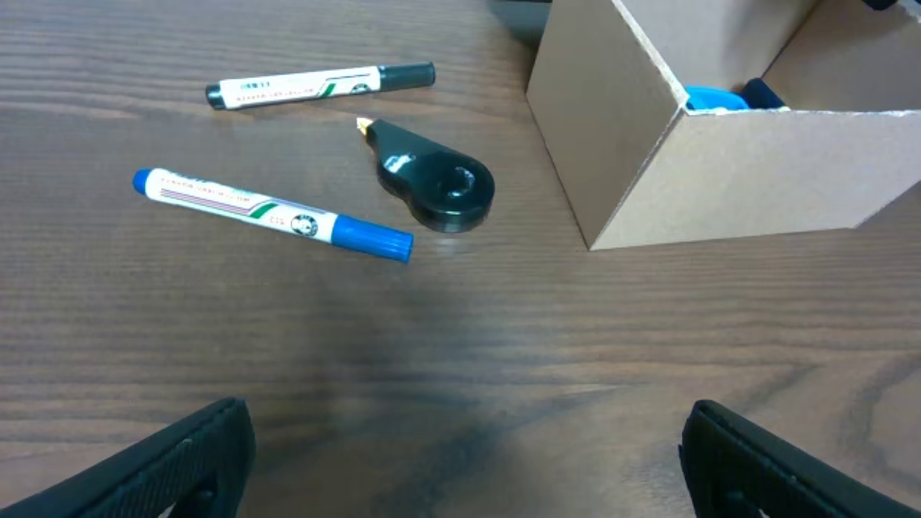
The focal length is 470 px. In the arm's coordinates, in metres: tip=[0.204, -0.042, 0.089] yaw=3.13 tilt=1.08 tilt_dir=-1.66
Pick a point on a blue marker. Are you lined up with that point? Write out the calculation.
Blue marker: pixel (256, 209)
Spot straight below the gripper: (418, 502)
Offset right in the picture ≈ -0.088 m
Offset up in the picture ≈ 0.123 m
Picture right, in the arm's axes = (cos(yaw), sin(yaw)) = (cos(3.13), sin(3.13)) = (-1.000, 0.012)
Picture up, in the arm's axes = (-sin(yaw), cos(yaw)) = (-0.012, -1.000)
Move = offset right × picture right + offset up × picture up = -0.088 × (-1.000, 0.012) + 0.123 × (-0.012, -1.000) = (0.087, -0.124) m
Target = tip + move = (0.204, -0.042) + (0.087, -0.124) = (0.291, -0.166) m
Distance to move = √(0.087² + (-0.124)²) = 0.151 m
Lined up (within 0.02 m)? 0.151 ≥ 0.02, so no
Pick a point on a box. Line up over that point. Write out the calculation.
Box: pixel (677, 173)
Spot straight below the gripper: (418, 502)
Offset right in the picture ≈ 0.103 m
Offset up in the picture ≈ 0.127 m
Picture right, in the arm's axes = (cos(yaw), sin(yaw)) = (cos(3.13), sin(3.13)) = (-1.000, 0.012)
Picture up, in the arm's axes = (-sin(yaw), cos(yaw)) = (-0.012, -1.000)
Move = offset right × picture right + offset up × picture up = 0.103 × (-1.000, 0.012) + 0.127 × (-0.012, -1.000) = (-0.105, -0.126) m
Target = tip + move = (0.204, -0.042) + (-0.105, -0.126) = (0.099, -0.168) m
Distance to move = √((-0.105)² + (-0.126)²) = 0.164 m
Lined up before the move (within 0.02 m)? 0.164 ≥ 0.02, so no
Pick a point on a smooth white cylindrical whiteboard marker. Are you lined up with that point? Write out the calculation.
Smooth white cylindrical whiteboard marker: pixel (235, 94)
Spot straight below the gripper: (418, 502)
Offset right in the picture ≈ -0.121 m
Offset up in the picture ≈ 0.206 m
Picture right, in the arm's axes = (cos(yaw), sin(yaw)) = (cos(3.13), sin(3.13)) = (-1.000, 0.012)
Picture up, in the arm's axes = (-sin(yaw), cos(yaw)) = (-0.012, -1.000)
Move = offset right × picture right + offset up × picture up = -0.121 × (-1.000, 0.012) + 0.206 × (-0.012, -1.000) = (0.119, -0.207) m
Target = tip + move = (0.204, -0.042) + (0.119, -0.207) = (0.323, -0.249) m
Distance to move = √(0.119² + (-0.207)²) = 0.239 m
Lined up (within 0.02 m)? 0.239 ≥ 0.02, so no
